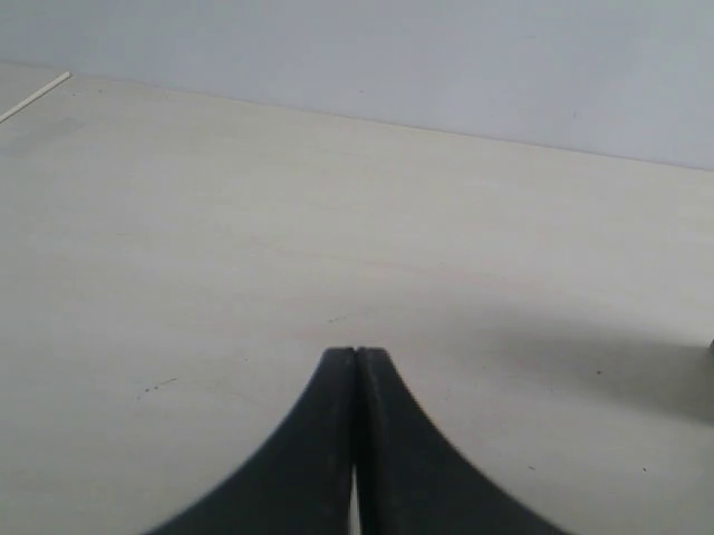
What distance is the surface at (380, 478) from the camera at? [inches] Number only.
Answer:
3
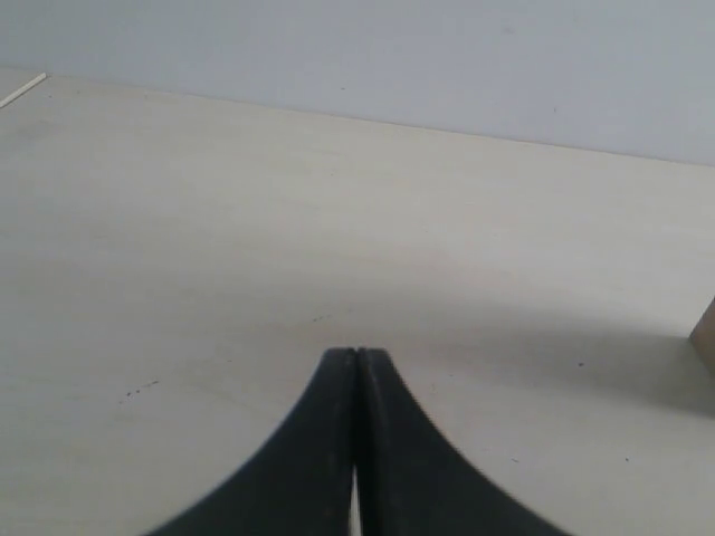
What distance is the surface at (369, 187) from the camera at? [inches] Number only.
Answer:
22
